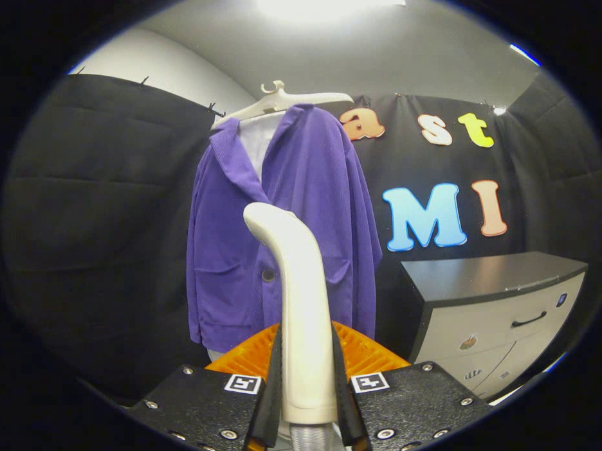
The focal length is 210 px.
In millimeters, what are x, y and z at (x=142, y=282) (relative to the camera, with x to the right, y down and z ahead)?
(-672, 266, 675)

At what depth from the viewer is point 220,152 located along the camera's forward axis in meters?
0.374

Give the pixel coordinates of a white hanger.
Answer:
[280, 101]

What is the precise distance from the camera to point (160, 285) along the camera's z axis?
0.754 meters

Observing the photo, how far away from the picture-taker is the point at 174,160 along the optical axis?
0.898m

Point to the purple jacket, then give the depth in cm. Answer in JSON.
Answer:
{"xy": [303, 182], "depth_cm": 35.4}

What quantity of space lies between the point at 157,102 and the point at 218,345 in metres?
1.307

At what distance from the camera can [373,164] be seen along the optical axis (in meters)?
0.899

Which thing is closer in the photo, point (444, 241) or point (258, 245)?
point (258, 245)

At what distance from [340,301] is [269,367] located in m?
0.260

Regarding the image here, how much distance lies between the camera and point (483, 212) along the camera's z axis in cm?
67.8

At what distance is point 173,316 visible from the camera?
768 millimetres

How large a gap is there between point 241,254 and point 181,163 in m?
0.887

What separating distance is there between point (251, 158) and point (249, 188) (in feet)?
0.360

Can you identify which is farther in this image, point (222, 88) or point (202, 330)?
point (222, 88)

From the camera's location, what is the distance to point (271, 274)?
331 millimetres

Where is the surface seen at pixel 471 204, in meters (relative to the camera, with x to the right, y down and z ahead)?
(0.753, -0.116, 0.705)

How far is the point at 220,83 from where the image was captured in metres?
1.839

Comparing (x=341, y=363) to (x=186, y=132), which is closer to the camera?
(x=341, y=363)

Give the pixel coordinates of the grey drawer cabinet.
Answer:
(498, 315)
